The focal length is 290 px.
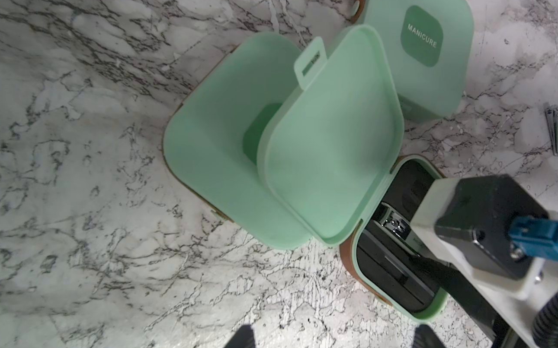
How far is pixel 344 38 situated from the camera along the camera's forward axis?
14.0 cm

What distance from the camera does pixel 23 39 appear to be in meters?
0.175

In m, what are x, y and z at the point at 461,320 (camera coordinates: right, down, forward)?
(0.174, 0.131, 0.251)

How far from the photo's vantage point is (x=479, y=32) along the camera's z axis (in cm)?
26.5

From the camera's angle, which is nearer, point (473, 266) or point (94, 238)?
point (473, 266)

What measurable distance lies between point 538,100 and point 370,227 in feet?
0.891

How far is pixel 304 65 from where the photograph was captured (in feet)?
0.416

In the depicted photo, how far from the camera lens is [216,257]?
0.196m

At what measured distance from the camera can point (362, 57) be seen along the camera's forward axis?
153 millimetres

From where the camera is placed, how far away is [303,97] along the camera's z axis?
13.6 cm

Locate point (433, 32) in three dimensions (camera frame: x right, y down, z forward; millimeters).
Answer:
(125, -107, 216)

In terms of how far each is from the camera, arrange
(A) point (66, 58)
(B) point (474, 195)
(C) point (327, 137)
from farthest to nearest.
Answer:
(A) point (66, 58) → (C) point (327, 137) → (B) point (474, 195)

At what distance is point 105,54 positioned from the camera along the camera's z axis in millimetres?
184

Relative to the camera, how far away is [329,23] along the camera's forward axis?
0.222 meters

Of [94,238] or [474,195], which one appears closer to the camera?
[474,195]

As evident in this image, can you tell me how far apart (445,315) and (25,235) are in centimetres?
30.6

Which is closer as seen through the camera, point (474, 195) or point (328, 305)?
point (474, 195)

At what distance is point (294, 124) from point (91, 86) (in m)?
0.120

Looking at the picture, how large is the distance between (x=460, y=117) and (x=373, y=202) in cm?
14.1

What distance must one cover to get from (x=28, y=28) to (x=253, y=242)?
0.535 feet

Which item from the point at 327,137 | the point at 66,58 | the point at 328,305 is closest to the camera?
the point at 327,137

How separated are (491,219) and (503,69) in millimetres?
266

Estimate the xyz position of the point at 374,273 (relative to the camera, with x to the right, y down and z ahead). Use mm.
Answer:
(73, 70, 208)
